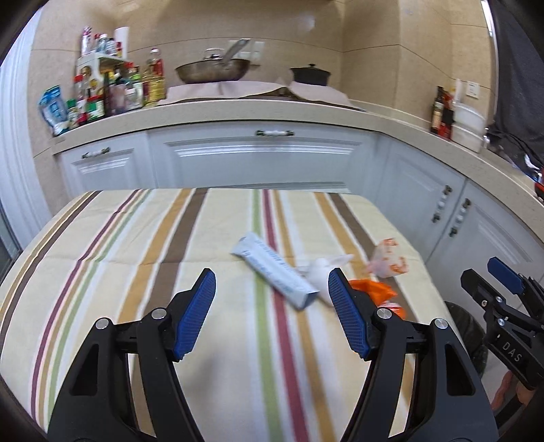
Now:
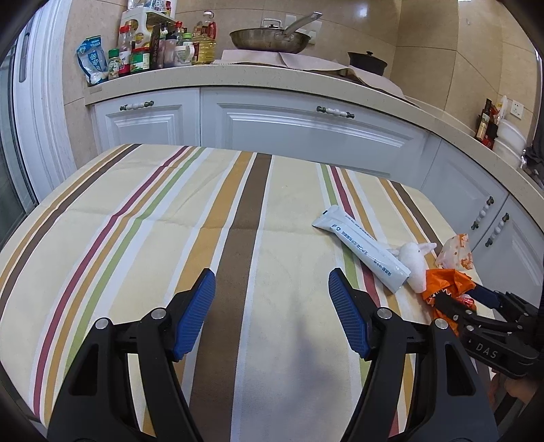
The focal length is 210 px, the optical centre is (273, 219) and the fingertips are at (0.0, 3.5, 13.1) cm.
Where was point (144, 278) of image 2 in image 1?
[99, 309]
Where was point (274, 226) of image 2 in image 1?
[197, 257]
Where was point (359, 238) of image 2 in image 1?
[264, 261]
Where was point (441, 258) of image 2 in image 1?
[371, 265]
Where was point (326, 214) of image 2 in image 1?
[243, 240]
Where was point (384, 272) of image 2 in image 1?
[285, 291]
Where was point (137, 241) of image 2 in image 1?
[95, 280]
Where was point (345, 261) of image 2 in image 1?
[255, 282]
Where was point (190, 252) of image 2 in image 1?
[130, 287]
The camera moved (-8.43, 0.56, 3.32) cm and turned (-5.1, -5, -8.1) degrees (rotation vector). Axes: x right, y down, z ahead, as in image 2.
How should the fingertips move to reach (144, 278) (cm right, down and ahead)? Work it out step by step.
Match in image 1: (99, 309)
Lens distortion: too large to triangulate
Estimated depth ~ 16.3 cm
Right of the camera ~ -11.9 cm
Down from the camera ~ 5.5 cm
Offset = (right, down, depth) - fingertips = (-11.9, 5.5, 16.3) - (0.0, 3.5, 13.1) = (-11.9, 2.0, 3.2) cm
Would the fingertips close on that exact spot? no
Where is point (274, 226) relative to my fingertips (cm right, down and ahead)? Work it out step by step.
Match in image 1: (197, 257)
Lens distortion: too large to triangulate
Estimated depth ~ 24.1 cm
Right of the camera = (x - centre x) * depth / focal length = (274 - 273) * 24.1 / 210 = 0.1 cm
Down from the camera = (y - centre y) * depth / focal length = (226 - 219) * 24.1 / 210 = 0.8 cm
Offset = (right, down, depth) - fingertips = (0.1, 0.8, 24.1) - (0.0, 3.5, 13.1) = (0.1, -2.7, 11.0) cm
Would the fingertips close on that exact spot? no
